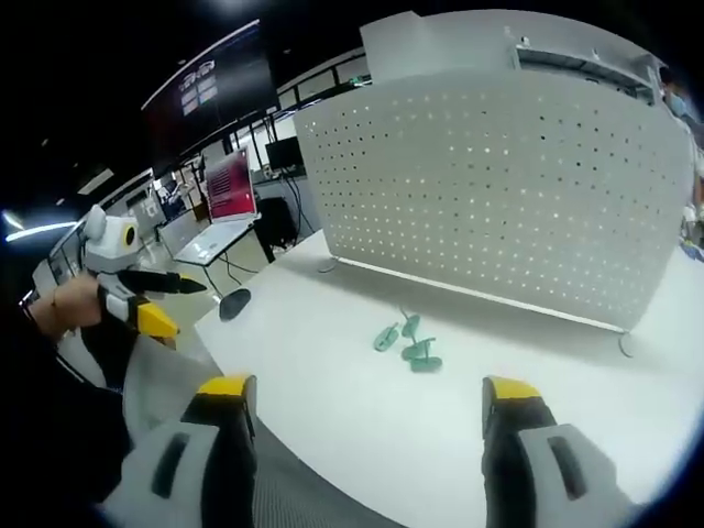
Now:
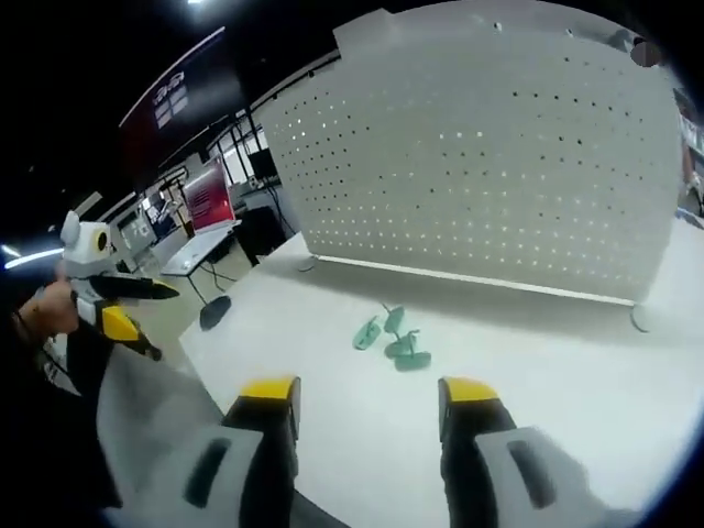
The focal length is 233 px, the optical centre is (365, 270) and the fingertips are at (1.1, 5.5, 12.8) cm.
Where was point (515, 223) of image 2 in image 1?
[526, 238]
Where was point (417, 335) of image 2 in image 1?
[432, 342]
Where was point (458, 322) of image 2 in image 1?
[468, 334]
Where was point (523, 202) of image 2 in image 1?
[534, 220]
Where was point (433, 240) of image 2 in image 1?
[449, 254]
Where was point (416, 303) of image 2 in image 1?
[431, 312]
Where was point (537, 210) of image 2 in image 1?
[548, 229]
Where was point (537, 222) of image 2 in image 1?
[547, 239]
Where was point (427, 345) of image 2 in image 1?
[438, 352]
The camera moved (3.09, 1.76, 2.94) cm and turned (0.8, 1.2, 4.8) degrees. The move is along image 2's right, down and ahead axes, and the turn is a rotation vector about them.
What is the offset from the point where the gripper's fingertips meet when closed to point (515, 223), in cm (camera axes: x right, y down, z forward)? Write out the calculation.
In image 1: (526, 238)
Lens distortion: too large to triangulate
Estimated depth ≈ 25.9 cm
Right of the camera ≈ 19.8 cm
Down from the camera ≈ -6.2 cm
Offset = (right, down, depth) - fingertips = (19.8, -6.2, 25.9) - (1.1, 5.5, 12.8) = (18.7, -11.7, 13.1) cm
If I closed now, would that point be between the fingertips? no
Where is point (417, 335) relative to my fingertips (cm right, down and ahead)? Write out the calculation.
In image 1: (432, 342)
Lens distortion: too large to triangulate
Estimated depth ≈ 29.8 cm
Right of the camera ≈ 6.9 cm
Down from the camera ≈ 8.8 cm
Offset = (right, down, depth) - fingertips = (6.9, 8.8, 29.8) - (1.1, 5.5, 12.8) = (5.8, 3.3, 17.0) cm
If I closed now, would that point be between the fingertips? no
